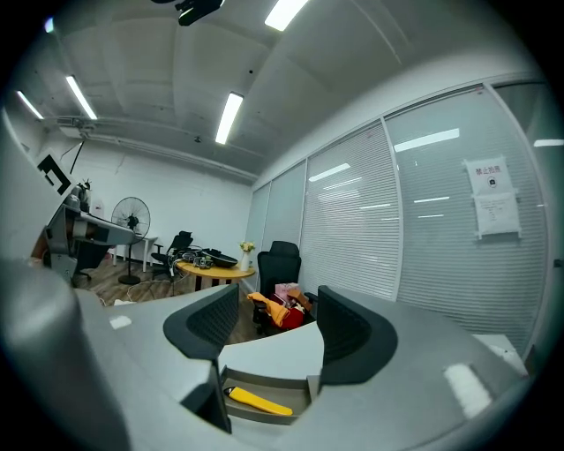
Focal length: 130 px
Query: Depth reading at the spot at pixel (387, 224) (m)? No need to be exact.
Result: roughly 0.8 m
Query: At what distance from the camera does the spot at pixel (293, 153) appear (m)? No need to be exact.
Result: roughly 2.1 m
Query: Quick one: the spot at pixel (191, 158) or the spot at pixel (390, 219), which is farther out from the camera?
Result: the spot at pixel (191, 158)
